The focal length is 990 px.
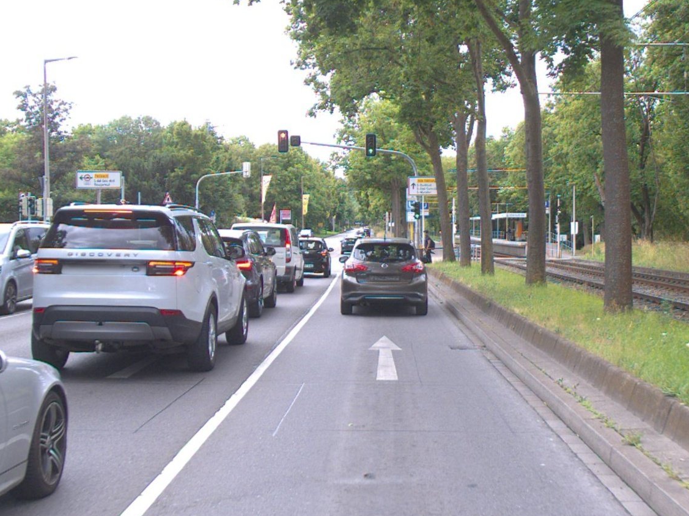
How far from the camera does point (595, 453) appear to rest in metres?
7.02

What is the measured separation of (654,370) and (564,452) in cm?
133

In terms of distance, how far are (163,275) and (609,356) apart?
470cm

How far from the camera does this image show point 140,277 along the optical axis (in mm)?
10606

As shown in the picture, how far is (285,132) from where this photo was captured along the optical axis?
4793 centimetres

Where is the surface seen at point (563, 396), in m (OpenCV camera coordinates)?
(1.99, 1.20, 8.88)

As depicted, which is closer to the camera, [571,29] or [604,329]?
[604,329]

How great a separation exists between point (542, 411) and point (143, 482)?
3.97 meters

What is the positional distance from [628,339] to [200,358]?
4740 millimetres

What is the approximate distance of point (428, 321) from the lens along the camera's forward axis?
18544mm

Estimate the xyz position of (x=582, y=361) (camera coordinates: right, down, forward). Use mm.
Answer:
(2467, 1019, 10099)

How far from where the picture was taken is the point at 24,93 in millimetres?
78896

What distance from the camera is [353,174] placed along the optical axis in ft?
244

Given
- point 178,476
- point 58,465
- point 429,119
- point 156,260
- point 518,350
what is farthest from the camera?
point 429,119

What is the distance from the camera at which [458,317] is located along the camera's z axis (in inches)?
776

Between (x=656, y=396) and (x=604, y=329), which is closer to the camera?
(x=656, y=396)

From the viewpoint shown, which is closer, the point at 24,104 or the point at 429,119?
the point at 429,119

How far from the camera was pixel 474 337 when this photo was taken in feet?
50.8

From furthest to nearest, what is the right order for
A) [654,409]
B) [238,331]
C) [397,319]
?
[397,319], [238,331], [654,409]

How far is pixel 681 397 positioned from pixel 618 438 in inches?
22.0

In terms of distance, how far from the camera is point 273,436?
7722 mm

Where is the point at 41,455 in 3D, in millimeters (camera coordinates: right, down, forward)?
(-1995, 1242, 6676)

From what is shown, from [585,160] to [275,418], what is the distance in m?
58.3
